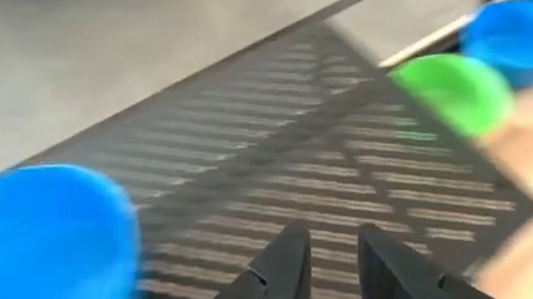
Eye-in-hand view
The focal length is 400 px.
The green bowl @ column 455, row 84 — depth? Use cm. ~46.4 centimetres.
How far laterally do the gripper fingers have to travel to be aligned with the green bowl @ column 455, row 84? Use cm. Right 16.8 centimetres.
